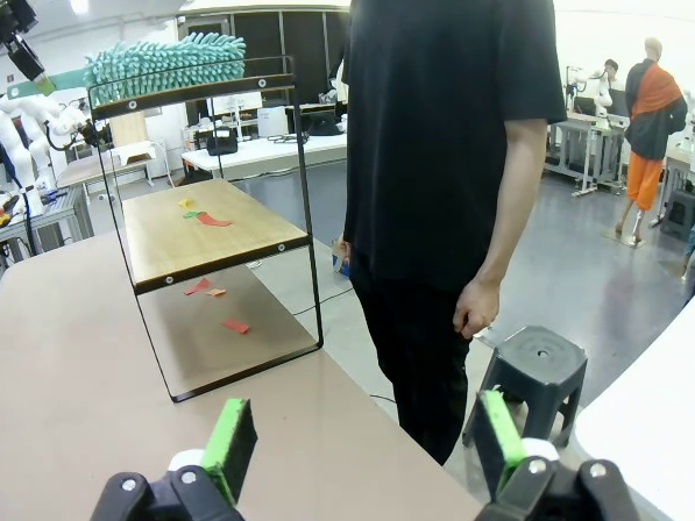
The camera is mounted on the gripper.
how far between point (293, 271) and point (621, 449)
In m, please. Roughly 2.325 m in a straight line.
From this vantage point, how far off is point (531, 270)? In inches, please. Approximately 98.7 in.
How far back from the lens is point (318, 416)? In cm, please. It's 43.8 cm away.
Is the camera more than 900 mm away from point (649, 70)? yes
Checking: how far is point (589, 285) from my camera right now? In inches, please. It's 89.6 in away.
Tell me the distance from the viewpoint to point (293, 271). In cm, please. Its depth is about 258.0 cm.
